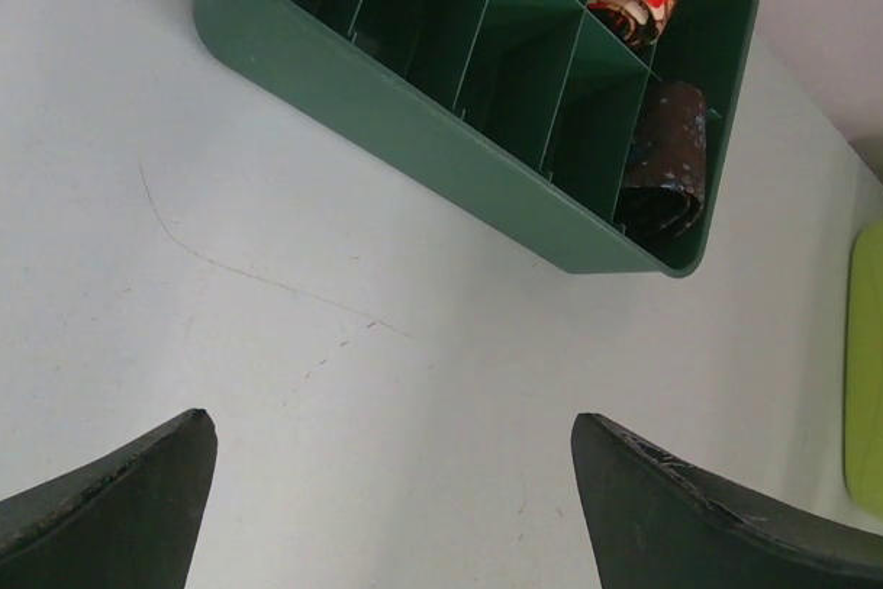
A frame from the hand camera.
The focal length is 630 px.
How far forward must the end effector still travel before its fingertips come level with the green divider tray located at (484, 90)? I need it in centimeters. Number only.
28
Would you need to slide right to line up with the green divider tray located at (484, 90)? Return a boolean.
True
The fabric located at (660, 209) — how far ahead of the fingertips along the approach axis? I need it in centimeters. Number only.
22
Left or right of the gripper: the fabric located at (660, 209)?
right
